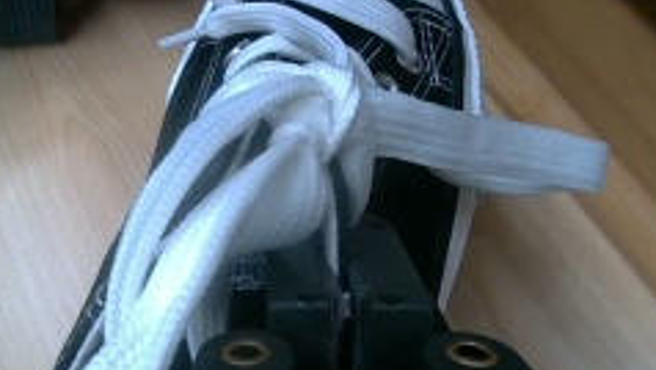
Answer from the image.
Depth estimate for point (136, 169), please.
26.9 cm
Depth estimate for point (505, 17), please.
29.4 cm
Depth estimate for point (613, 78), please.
28.0 cm
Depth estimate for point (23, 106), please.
28.3 cm
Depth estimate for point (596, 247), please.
25.3 cm
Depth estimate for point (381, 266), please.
9.1 cm
